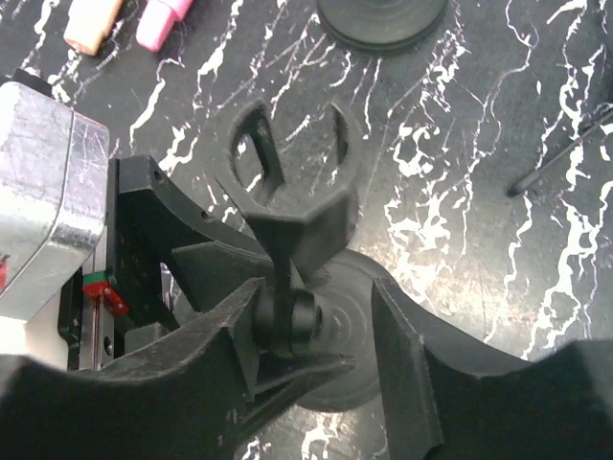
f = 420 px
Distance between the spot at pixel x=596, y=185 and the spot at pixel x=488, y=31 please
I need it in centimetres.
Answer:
14.8cm
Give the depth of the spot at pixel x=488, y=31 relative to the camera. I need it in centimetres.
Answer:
32.8cm
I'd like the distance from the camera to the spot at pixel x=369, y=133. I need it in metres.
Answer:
0.328m
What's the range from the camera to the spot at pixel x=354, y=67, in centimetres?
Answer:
34.0cm
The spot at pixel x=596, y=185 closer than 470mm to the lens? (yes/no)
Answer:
yes
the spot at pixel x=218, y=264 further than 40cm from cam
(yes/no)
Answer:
no
